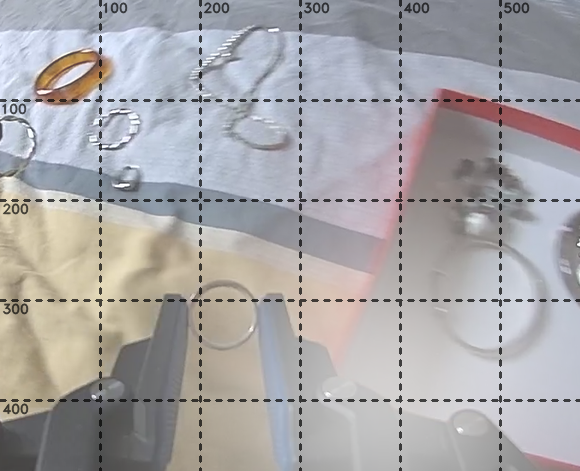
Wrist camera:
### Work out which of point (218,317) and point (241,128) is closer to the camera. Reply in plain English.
Point (218,317), it seems.

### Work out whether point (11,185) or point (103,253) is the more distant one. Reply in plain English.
That's point (11,185).

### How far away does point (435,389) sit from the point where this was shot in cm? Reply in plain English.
Around 20.7 cm.

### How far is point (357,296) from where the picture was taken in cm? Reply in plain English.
About 23.5 cm from the camera.

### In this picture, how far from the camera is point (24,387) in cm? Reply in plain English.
20.2 cm.

